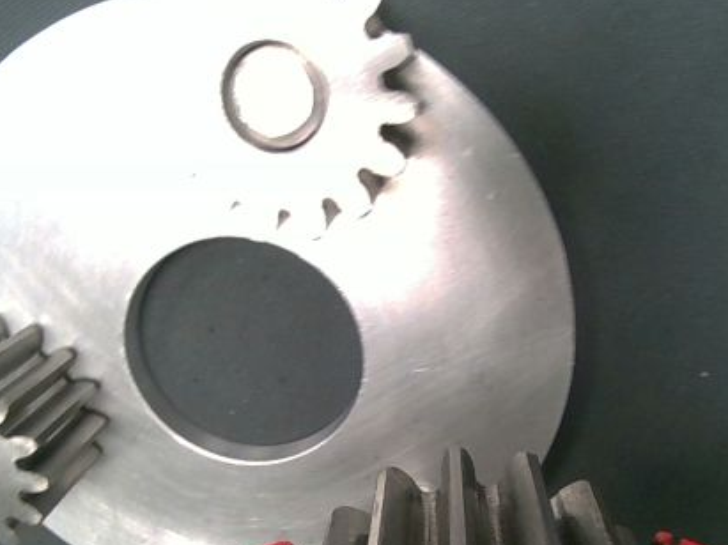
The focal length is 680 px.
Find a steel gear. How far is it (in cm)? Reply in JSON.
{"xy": [305, 53], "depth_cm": 9.8}
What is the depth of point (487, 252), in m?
0.135
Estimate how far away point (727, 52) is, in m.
0.126
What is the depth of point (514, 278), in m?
0.137
